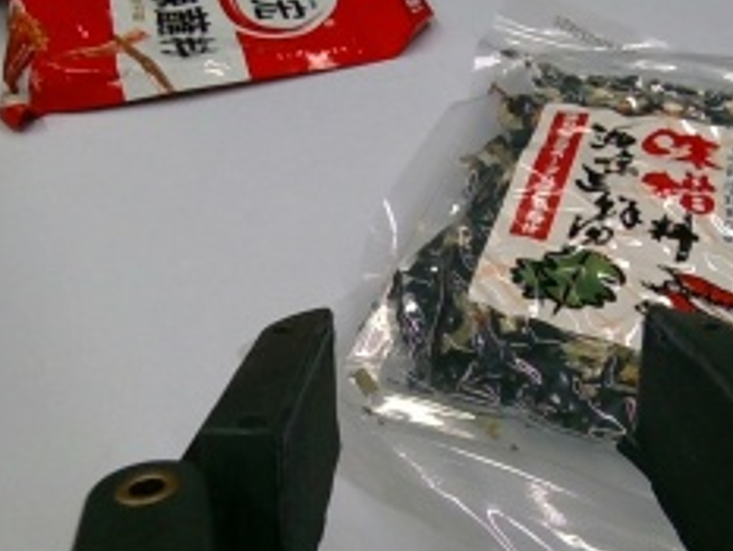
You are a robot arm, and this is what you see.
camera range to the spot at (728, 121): 27 centimetres
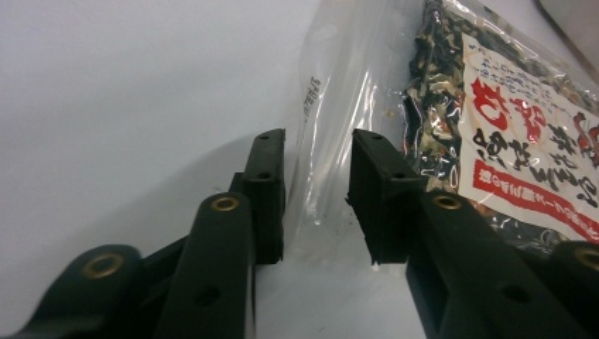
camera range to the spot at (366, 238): 9 centimetres
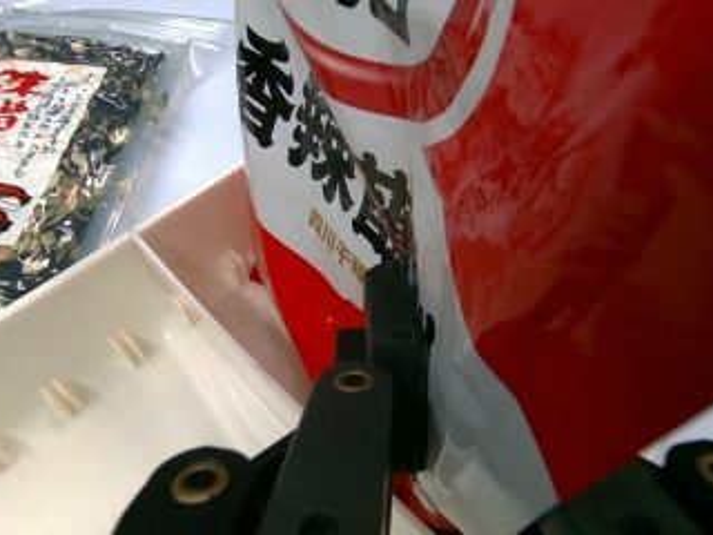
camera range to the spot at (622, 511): 5 centimetres
